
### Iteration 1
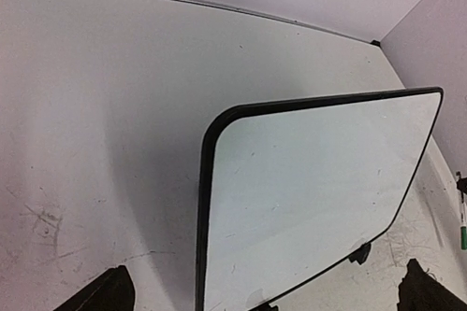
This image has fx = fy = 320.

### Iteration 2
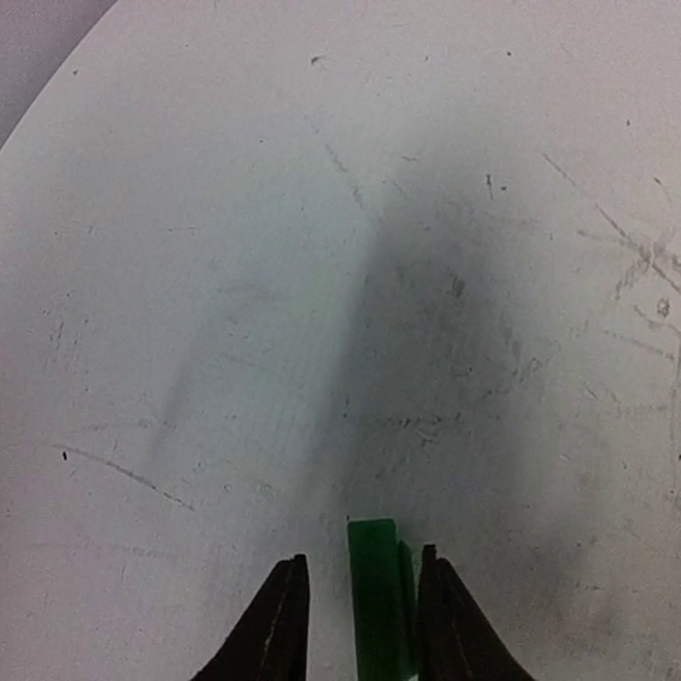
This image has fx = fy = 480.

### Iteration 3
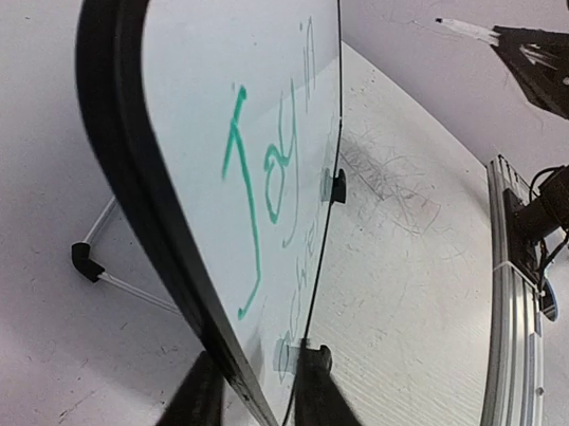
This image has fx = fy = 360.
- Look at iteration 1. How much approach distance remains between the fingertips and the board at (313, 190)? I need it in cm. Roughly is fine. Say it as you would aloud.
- Thirteen centimetres
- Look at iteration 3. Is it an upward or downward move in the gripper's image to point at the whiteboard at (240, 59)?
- Up
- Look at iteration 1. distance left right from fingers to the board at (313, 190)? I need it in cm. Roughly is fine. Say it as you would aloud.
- Right by three centimetres
